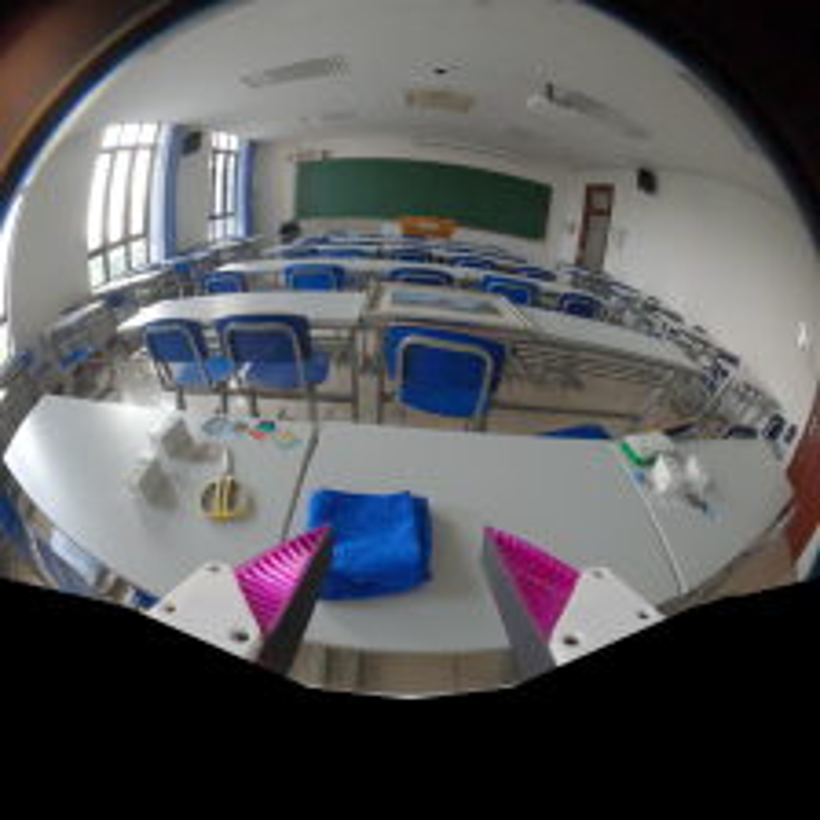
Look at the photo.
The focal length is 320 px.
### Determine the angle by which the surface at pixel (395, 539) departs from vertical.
About 65 degrees.

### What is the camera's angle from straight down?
About 55 degrees.

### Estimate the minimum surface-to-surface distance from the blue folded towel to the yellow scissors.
About 106 mm.

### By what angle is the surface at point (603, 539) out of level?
About 0 degrees.

